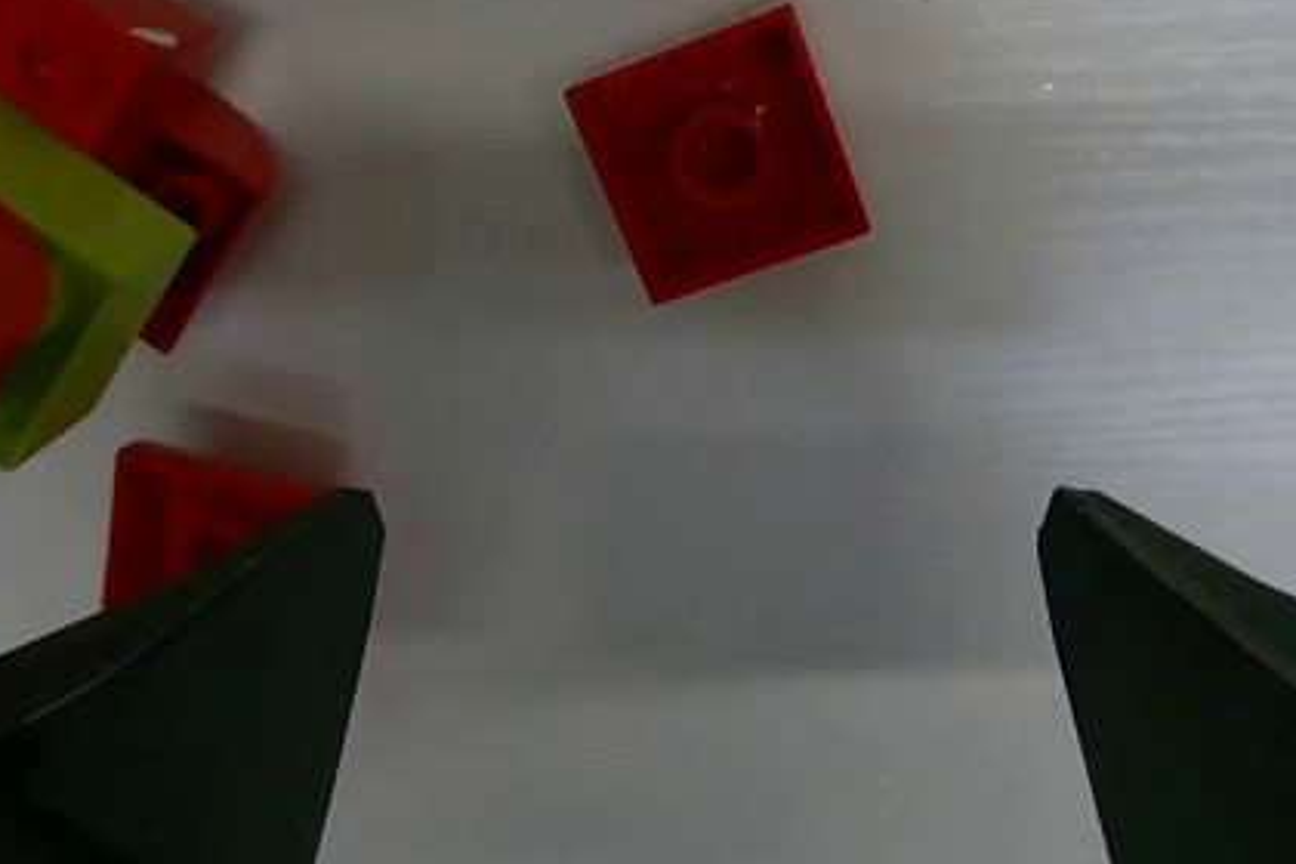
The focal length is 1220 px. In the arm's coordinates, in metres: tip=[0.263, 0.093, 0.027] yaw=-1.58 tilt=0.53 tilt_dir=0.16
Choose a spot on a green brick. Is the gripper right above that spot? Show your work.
Green brick: pixel (112, 248)
Spot straight below the gripper: (736, 380)
Offset right in the picture ≈ -0.067 m
Offset up in the picture ≈ 0.034 m
Picture right, in the arm's axes = (cos(yaw), sin(yaw)) = (cos(-1.58), sin(-1.58)) = (-0.009, -1.000)
Picture up, in the arm's axes = (-sin(yaw), cos(yaw)) = (1.000, -0.009)
Move = offset right × picture right + offset up × picture up = -0.067 × (-0.009, -1.000) + 0.034 × (1.000, -0.009) = (0.035, 0.067) m
Target = tip + move = (0.263, 0.093) + (0.035, 0.067) = (0.298, 0.160) m
Length of the move = √(0.035² + 0.067²) = 0.076 m
Lined up (within 0.02 m)? 0.076 ≥ 0.02, so no
